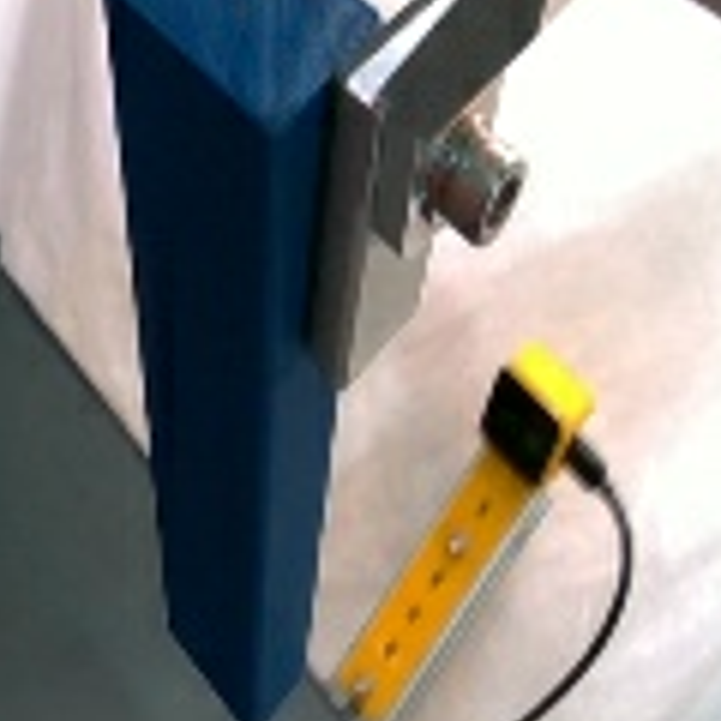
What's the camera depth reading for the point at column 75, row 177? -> The depth is 0.689 m.
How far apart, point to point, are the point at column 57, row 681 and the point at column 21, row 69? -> It comes to 0.430 m.
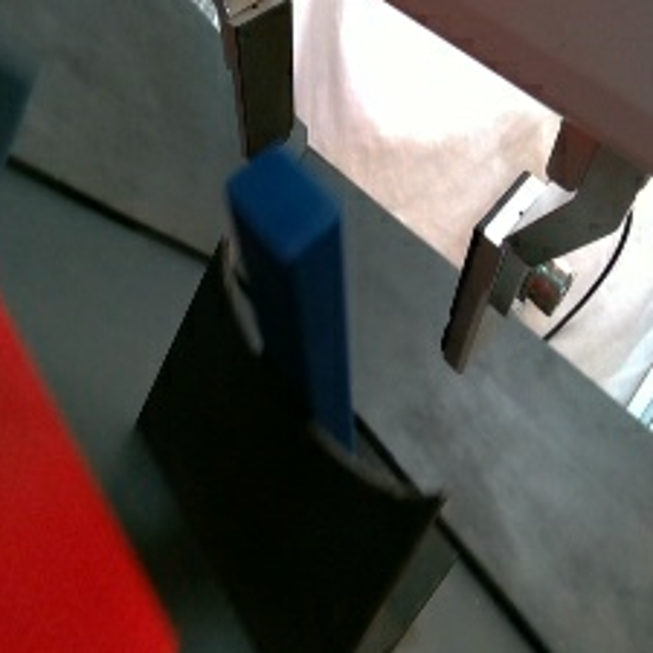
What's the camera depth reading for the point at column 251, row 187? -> The depth is 0.132 m.
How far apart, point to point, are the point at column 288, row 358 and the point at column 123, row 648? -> It comes to 0.091 m.
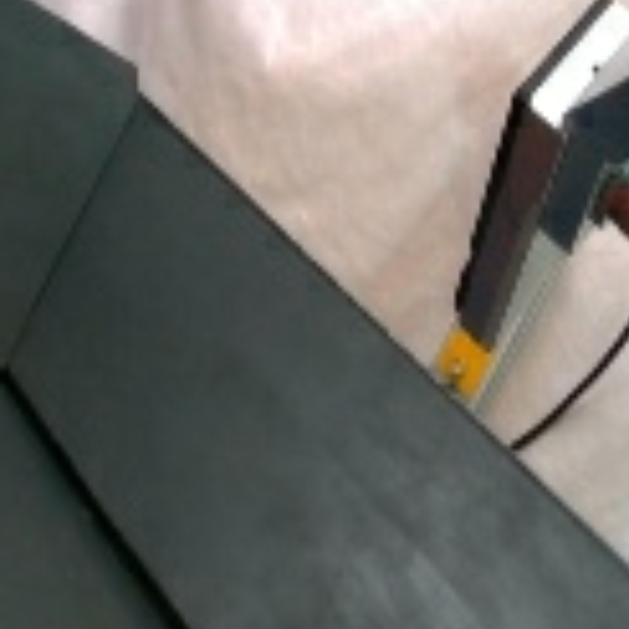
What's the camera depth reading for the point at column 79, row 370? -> The depth is 0.513 m.
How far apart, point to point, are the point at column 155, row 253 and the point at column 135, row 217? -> It comes to 0.032 m.
